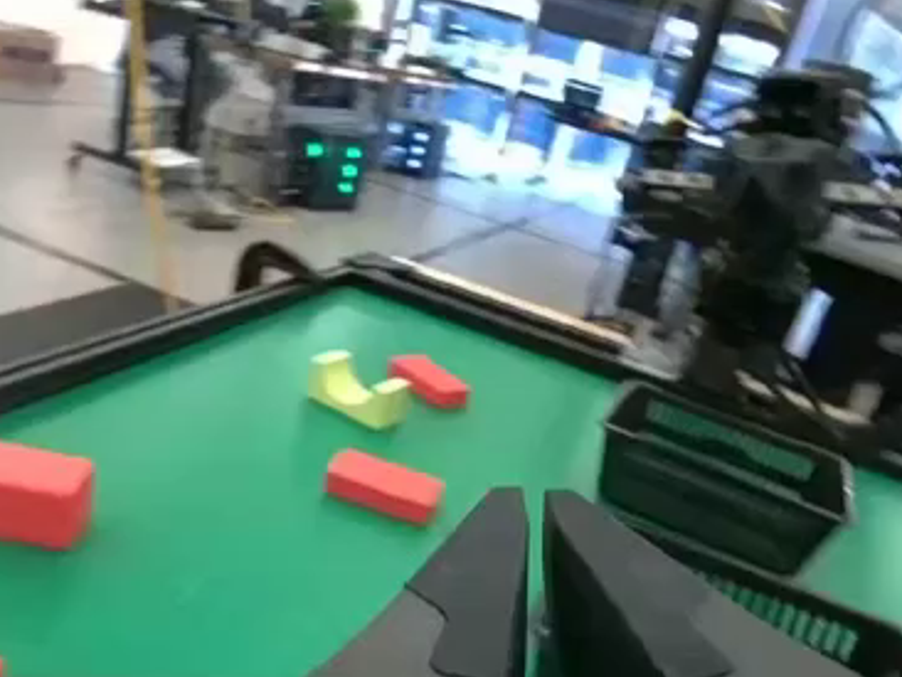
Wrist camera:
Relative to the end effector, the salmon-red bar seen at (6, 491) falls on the left.
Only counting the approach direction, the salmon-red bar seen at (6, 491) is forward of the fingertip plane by twenty-one centimetres.
